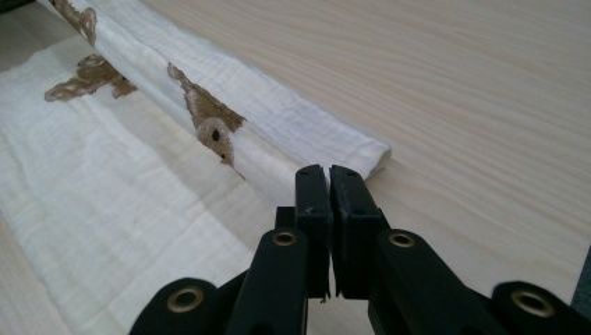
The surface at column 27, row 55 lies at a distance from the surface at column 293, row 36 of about 23.3cm.
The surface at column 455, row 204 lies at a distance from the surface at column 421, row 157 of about 3.5cm.
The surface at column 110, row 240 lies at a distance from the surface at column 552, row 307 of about 18.2cm.
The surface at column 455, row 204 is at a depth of 16.8cm.
